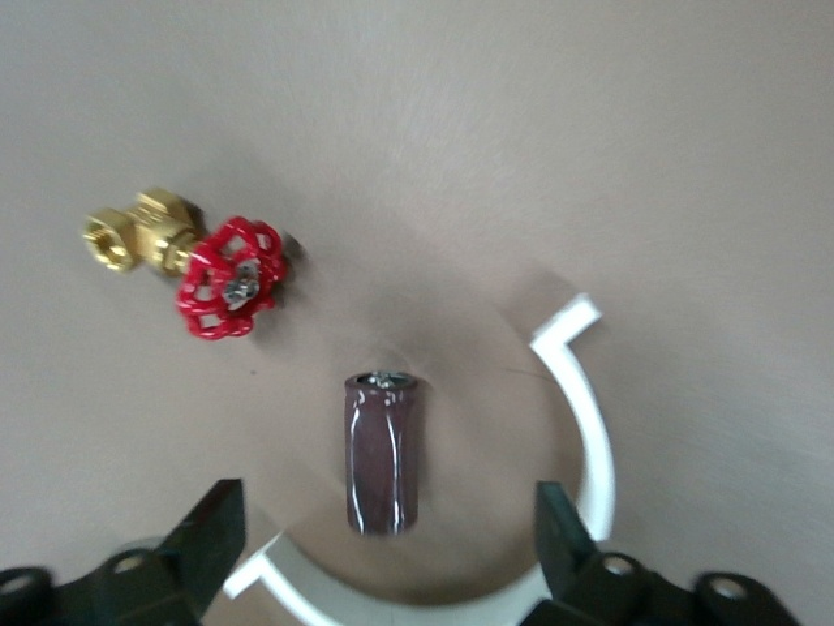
the dark cylindrical electrolytic capacitor at (381, 451) real width: 3.1 centimeters
approx. length of the dark cylindrical electrolytic capacitor at (381, 451): 6.5 centimeters
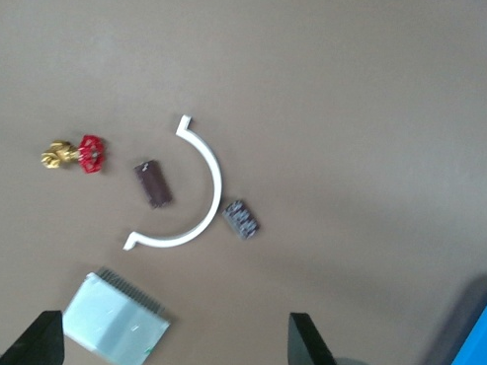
the grey box at (119, 320) real width: 13.1 centimeters
